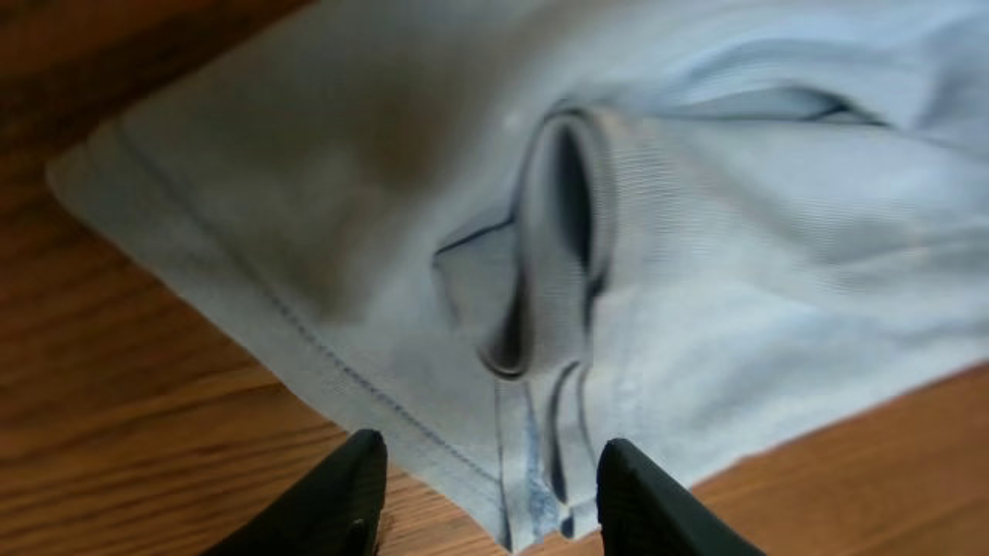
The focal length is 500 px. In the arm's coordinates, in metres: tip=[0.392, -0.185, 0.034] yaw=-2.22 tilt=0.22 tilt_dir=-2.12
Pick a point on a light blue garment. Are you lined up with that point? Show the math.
Light blue garment: pixel (561, 224)
Where the gripper would land: (460, 349)
Error right in the image ~ 0.021 m
Error up in the image ~ 0.036 m
Image right, in the arm's axes = (cos(yaw), sin(yaw)) = (cos(-2.22), sin(-2.22)) = (-0.605, -0.797)
Image up, in the arm's axes = (-sin(yaw), cos(yaw)) = (0.797, -0.605)
Move = error right * image right + error up * image up = 0.021 * (-0.605, -0.797) + 0.036 * (0.797, -0.605) = (0.016, -0.039) m
Target = tip + move = (0.392, -0.185) + (0.016, -0.039) = (0.408, -0.224) m
Distance to move = sqrt(0.016**2 + (-0.039)**2) = 0.042 m
Lined up (within 0.02 m)? 0.042 >= 0.02, so no
